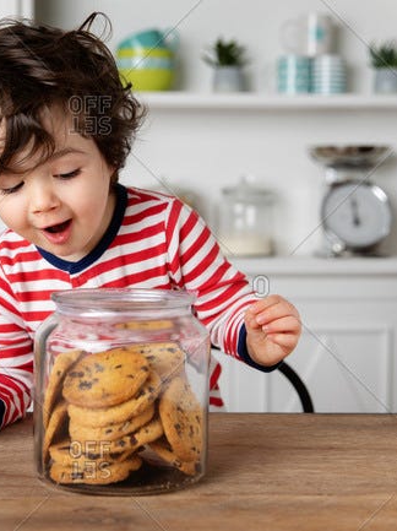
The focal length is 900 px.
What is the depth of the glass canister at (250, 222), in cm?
259.8
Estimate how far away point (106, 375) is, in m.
0.768
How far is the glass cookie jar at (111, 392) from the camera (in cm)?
79.8
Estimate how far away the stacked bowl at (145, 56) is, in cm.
248.6
